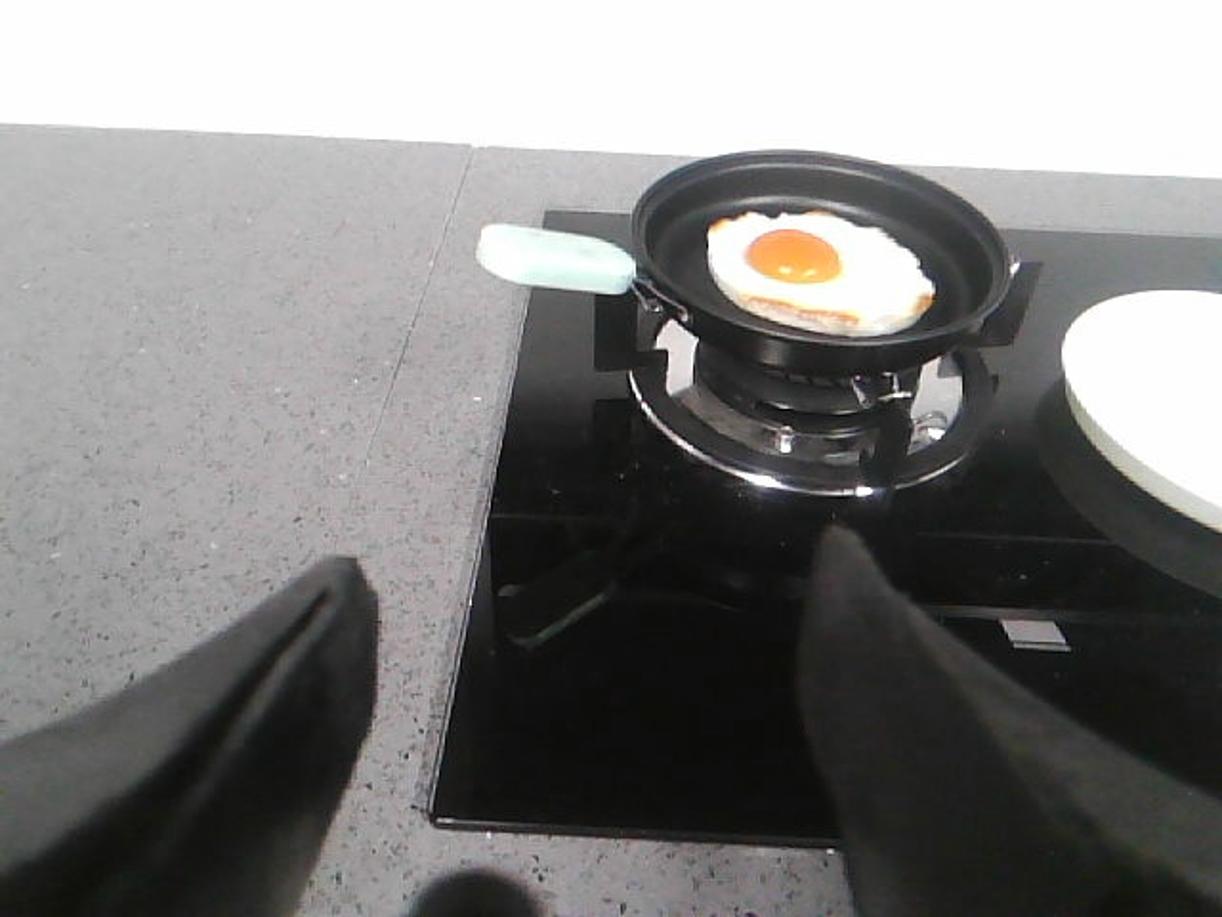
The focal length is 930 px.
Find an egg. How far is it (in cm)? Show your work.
Position in the image: (816, 272)
Endpoints: (711, 274), (923, 274)
Size in pixels = 923 - 711 = 212 px
Real size ≈ 9.5 cm
Distance = focal length * real size / size in pixels = 930 * 9.5 / 212 = 41.7 cm
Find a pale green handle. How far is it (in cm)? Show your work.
Position in the image: (531, 256)
Endpoints: (479, 248), (635, 272)
Size in pixels = sqrt((635 - 479)^2 + (272 - 248)^2) = 158 px
Real size ≈ 6.1 cm
Distance = focal length * real size / size in pixels = 930 * 6.1 / 158 = 35.9 cm
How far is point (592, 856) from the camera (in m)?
0.292
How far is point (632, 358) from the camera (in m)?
0.451
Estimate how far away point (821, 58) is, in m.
0.648
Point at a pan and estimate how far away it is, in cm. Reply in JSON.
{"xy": [969, 266], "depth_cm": 41.8}
